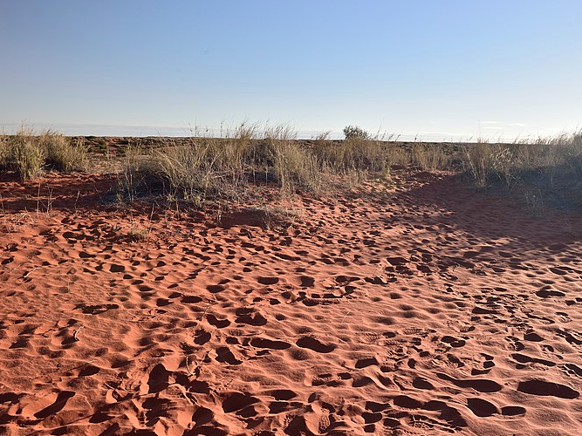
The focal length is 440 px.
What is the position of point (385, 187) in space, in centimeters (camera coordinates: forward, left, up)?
(1109, -240, 77)

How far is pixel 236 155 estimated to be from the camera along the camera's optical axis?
10.4 meters

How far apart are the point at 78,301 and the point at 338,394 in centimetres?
285

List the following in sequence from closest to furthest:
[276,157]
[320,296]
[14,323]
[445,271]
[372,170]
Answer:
1. [14,323]
2. [320,296]
3. [445,271]
4. [276,157]
5. [372,170]

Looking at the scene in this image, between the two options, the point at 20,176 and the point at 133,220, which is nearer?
the point at 133,220

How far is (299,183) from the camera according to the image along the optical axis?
1007 cm

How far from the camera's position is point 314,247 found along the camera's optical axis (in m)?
6.62

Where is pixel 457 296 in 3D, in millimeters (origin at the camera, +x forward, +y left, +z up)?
(4810, -1854, -878)

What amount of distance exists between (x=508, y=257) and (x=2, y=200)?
8.04m

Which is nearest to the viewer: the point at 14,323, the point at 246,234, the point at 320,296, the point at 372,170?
the point at 14,323

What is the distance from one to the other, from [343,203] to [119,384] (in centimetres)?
683

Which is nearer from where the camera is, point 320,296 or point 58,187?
point 320,296

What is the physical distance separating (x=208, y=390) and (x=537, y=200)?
31.2 ft

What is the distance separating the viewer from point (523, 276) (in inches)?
215

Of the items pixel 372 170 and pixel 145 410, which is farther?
pixel 372 170

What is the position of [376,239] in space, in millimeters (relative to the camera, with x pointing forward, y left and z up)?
(7138, -1403, -350)

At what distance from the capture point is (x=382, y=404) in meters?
2.83

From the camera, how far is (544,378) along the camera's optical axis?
9.95 feet

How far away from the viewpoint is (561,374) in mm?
3100

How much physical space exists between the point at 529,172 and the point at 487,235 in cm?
558

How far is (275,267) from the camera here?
568cm

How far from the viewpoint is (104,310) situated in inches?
167

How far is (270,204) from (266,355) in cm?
493
